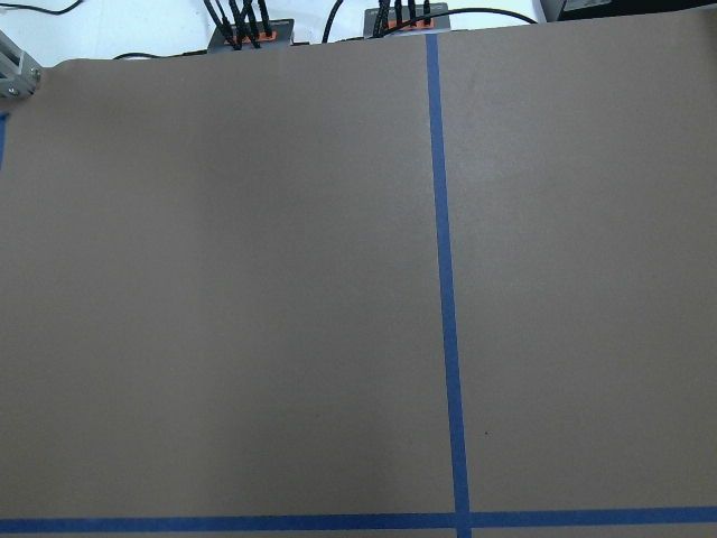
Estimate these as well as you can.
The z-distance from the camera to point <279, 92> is 0.465 meters.
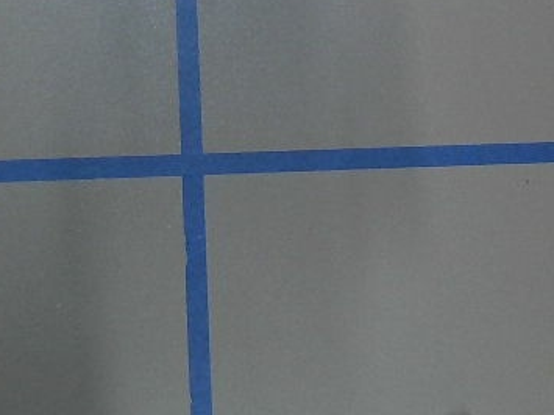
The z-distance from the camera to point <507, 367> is 0.344 meters.
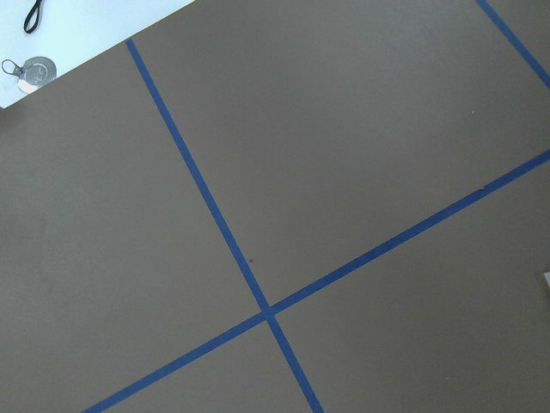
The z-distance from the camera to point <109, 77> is 0.527 meters.
